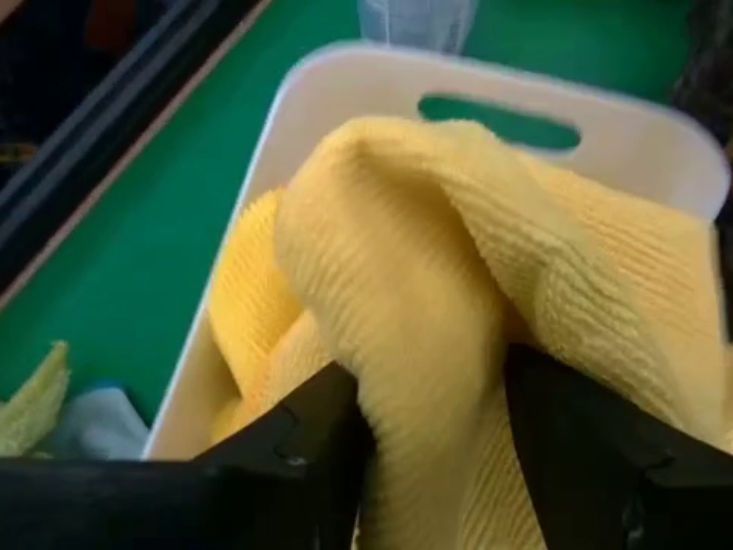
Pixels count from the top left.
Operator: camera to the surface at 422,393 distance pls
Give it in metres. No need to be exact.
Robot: 0.08 metres
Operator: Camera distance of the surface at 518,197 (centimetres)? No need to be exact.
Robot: 8 centimetres
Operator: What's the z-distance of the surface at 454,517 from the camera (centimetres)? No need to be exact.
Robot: 9 centimetres
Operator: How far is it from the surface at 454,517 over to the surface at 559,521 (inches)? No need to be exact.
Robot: 1 inch
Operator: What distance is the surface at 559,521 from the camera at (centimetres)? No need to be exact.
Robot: 8 centimetres
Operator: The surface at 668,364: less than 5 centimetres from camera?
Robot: No
